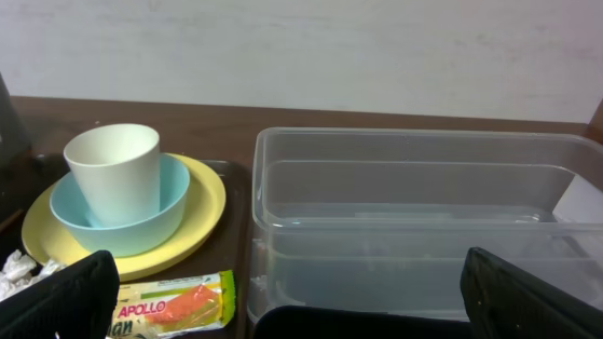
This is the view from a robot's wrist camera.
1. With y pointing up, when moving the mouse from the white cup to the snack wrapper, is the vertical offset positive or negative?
negative
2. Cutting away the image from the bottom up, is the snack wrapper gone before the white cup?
yes
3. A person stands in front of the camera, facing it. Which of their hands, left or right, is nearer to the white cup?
right
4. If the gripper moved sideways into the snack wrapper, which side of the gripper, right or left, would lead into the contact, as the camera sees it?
left
